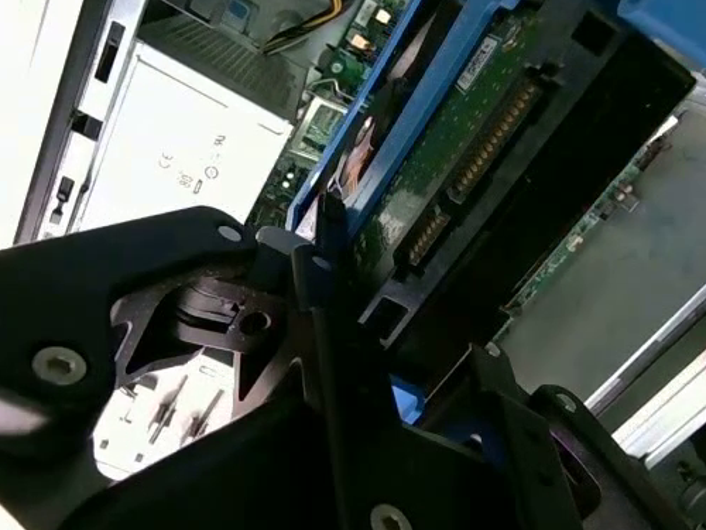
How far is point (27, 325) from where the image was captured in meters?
0.069

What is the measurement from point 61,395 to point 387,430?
4.4 cm

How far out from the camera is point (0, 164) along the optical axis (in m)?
0.261

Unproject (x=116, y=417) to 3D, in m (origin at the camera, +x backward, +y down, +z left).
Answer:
(-0.548, 0.154, 0.239)

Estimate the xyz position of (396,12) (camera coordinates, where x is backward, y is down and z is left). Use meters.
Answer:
(-0.377, -0.167, -0.028)

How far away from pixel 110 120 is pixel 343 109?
17.5cm

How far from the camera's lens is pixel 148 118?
0.870ft

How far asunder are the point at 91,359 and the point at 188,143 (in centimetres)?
22.0

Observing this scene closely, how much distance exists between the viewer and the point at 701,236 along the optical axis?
353 mm

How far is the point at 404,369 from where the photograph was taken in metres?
0.131

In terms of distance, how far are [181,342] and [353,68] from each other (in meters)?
0.326

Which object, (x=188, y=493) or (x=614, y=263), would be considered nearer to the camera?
(x=188, y=493)

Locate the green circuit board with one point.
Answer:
(470, 125)

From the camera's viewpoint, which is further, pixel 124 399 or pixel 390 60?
pixel 124 399

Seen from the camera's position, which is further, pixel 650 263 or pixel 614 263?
pixel 614 263

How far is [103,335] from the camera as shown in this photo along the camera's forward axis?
0.074m

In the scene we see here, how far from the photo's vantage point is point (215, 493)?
0.214ft

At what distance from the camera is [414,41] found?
0.180 metres
